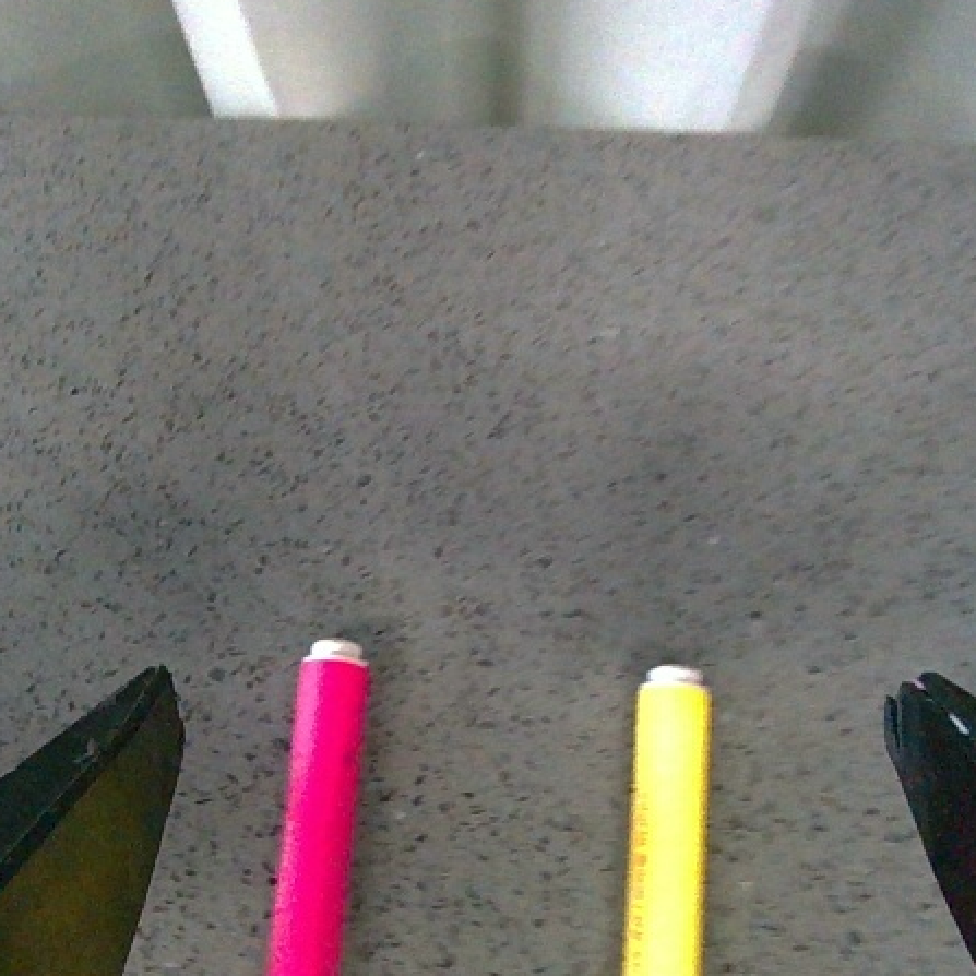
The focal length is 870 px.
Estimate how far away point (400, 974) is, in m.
0.191
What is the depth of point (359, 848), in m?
0.201
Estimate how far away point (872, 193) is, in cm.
26.0
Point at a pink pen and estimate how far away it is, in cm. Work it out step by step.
Position in the image: (332, 686)
Edge pixels: (284, 825), (351, 832)
Span in pixels = sqrt((351 - 284)^2 + (832 - 825)^2) = 67 px
True span: about 1.5 cm
Depth = focal length * true span / span in pixels = 870 * 1.5 / 67 = 19.5 cm
